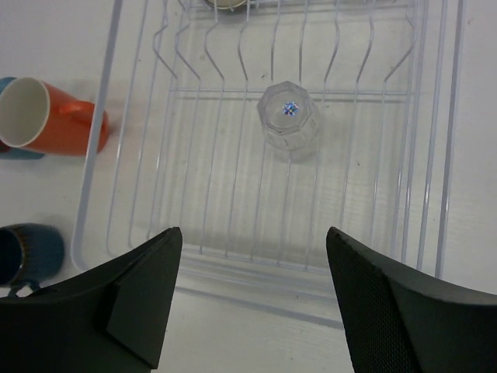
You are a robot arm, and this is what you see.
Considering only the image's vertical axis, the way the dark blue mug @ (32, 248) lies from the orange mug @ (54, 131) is down.
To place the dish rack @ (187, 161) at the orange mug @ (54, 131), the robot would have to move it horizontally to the left in the image.
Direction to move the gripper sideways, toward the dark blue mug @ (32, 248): left.
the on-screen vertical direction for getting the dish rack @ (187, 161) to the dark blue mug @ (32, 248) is down
